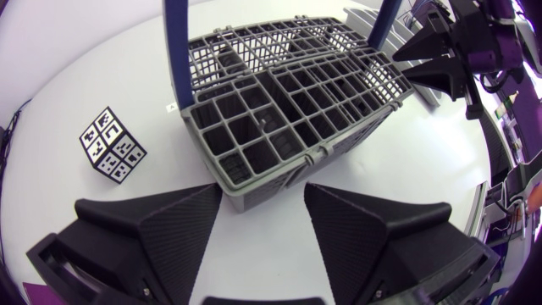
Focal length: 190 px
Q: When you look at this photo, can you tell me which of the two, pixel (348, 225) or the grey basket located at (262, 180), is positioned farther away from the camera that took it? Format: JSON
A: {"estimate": "grey basket located at (262, 180)"}
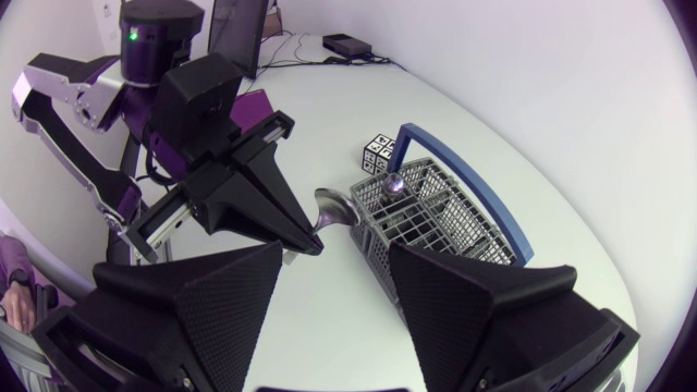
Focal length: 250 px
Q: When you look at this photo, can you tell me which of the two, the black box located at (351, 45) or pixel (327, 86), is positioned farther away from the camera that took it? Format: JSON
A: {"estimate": "black box located at (351, 45)"}
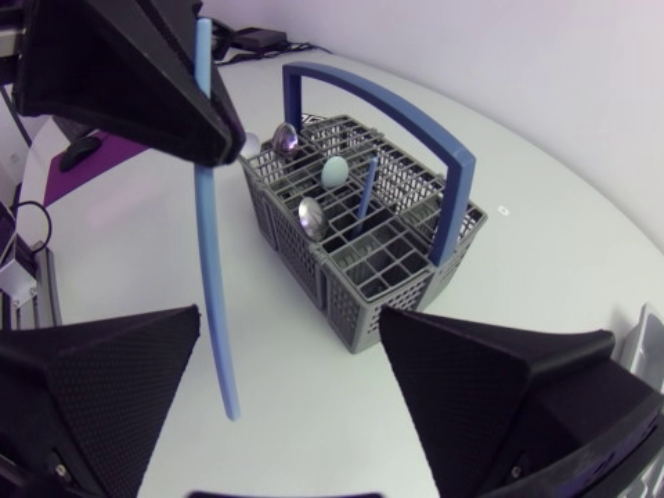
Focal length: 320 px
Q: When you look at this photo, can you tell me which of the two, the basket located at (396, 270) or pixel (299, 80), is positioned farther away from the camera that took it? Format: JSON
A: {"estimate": "pixel (299, 80)"}
